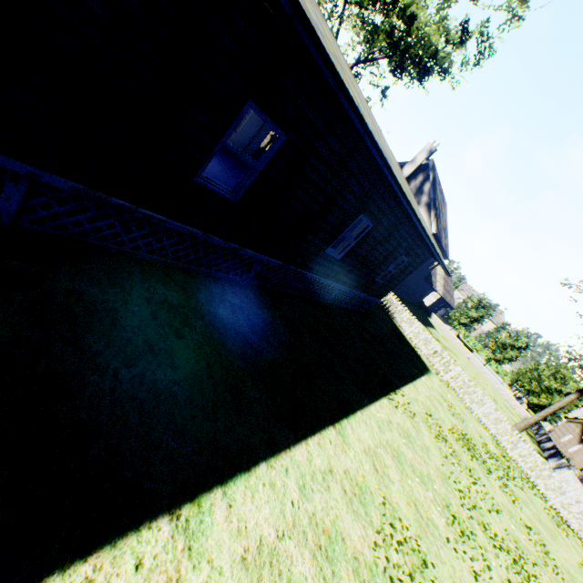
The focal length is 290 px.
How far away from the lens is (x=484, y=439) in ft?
49.9

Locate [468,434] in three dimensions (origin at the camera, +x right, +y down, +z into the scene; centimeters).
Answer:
(834, 675, 1372)

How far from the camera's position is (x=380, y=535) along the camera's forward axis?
201 inches

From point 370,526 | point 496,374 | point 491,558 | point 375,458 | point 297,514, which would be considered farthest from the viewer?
point 496,374

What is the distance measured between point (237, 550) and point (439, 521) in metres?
5.79

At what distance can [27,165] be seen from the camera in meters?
3.74

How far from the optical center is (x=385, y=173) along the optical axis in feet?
18.7

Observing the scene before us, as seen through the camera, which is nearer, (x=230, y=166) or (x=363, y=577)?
(x=363, y=577)

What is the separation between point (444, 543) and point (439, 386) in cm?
1144

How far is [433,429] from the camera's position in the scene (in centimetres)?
1081

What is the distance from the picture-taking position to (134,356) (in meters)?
4.18

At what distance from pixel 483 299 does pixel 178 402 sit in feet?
162

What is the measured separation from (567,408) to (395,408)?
91.5 m

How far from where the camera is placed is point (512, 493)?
12062 mm

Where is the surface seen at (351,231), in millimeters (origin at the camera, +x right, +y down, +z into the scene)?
(3585, -3585, 17516)

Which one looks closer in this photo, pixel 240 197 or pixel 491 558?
pixel 240 197

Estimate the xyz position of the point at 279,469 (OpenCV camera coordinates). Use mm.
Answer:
(-193, 2795, 4574)

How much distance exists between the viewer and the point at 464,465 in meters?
10.4

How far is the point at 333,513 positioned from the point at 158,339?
4.01 metres

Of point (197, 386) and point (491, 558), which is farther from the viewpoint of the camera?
point (491, 558)

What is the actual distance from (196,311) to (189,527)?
358 cm

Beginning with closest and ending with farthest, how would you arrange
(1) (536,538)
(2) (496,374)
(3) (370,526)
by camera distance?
(3) (370,526), (1) (536,538), (2) (496,374)

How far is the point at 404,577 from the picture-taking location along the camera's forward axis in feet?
15.8
